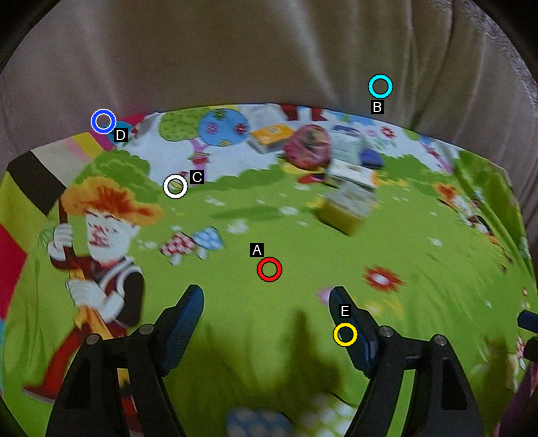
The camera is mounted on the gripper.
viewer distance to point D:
26.5 centimetres
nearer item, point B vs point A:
point A
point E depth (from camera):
8.7 centimetres
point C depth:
27.0 centimetres
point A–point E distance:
10.2 centimetres
